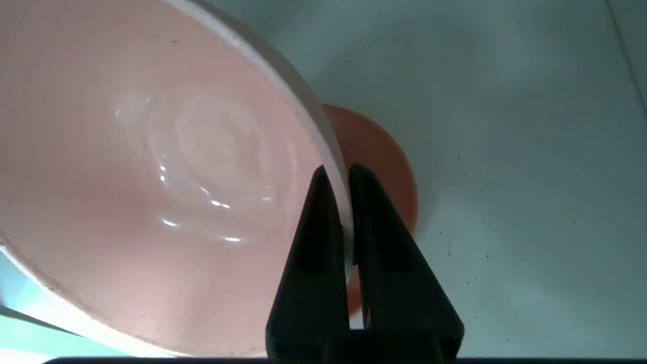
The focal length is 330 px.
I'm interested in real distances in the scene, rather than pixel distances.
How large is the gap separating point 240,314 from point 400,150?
0.148 m

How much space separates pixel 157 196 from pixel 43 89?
64 mm

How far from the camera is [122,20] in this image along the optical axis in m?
0.120

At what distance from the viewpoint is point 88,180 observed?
0.513 feet

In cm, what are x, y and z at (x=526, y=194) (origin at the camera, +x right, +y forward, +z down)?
(12.4, 19.9, 0.8)

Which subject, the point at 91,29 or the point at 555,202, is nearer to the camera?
the point at 91,29

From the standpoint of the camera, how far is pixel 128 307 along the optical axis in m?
0.153

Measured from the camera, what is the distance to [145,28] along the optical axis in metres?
0.122

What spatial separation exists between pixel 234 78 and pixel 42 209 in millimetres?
106

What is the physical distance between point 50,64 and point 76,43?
15 millimetres

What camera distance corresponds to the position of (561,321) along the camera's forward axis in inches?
6.54

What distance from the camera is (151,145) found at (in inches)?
6.28

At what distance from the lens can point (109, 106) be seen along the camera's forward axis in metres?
0.148

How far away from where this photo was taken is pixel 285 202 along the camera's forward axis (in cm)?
15.0

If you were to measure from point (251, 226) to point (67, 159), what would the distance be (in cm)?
8.9

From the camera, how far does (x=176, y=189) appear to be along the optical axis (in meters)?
0.168

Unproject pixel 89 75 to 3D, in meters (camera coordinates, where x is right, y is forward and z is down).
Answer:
(-0.097, 0.137, -0.045)

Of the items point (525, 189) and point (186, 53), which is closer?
point (186, 53)

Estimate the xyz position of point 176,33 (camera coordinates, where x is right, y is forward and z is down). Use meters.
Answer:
(-0.054, 0.122, -0.055)
